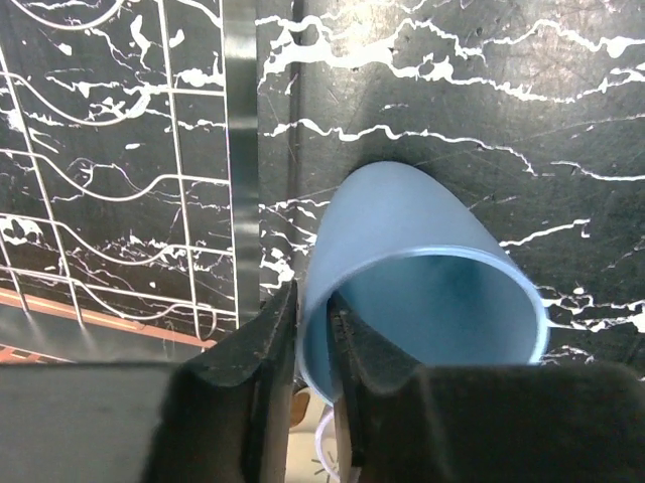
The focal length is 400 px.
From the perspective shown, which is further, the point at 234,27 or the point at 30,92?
the point at 30,92

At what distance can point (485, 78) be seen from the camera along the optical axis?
0.178 metres

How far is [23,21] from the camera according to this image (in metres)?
0.212

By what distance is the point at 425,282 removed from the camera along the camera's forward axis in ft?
0.616

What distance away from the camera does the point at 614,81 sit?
0.549 feet

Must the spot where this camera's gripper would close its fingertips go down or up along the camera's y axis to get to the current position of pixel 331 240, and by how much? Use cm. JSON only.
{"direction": "up", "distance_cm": 2.0}

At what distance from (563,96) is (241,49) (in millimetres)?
152

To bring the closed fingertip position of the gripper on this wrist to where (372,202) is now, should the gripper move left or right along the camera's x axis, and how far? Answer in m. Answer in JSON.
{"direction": "right", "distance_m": 0.023}

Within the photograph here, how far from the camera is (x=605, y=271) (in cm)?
20.8

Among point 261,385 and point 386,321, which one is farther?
point 386,321

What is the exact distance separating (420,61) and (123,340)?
0.256m

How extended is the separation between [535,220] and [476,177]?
39 millimetres

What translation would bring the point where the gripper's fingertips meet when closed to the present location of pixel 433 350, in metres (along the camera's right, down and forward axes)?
(0.049, 0.024, 0.009)

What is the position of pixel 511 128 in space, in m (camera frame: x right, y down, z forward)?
(0.093, -0.055, 0.185)

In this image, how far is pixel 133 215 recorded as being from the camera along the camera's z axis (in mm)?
260

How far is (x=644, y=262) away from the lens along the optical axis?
0.201 m

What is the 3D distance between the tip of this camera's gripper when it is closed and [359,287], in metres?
0.042

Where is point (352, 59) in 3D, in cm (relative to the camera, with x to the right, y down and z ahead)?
(1.8, -8.7, 18.6)

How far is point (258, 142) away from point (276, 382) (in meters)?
0.161

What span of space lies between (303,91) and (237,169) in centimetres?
5.9

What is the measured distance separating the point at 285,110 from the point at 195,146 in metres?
0.059

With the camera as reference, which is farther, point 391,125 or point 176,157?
point 176,157

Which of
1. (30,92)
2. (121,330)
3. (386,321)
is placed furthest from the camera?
(121,330)

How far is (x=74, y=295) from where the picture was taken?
311 millimetres

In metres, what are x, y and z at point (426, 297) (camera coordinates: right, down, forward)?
(0.051, 0.024, 0.181)

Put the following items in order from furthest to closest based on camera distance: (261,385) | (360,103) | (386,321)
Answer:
(360,103)
(386,321)
(261,385)

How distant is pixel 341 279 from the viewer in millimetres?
112
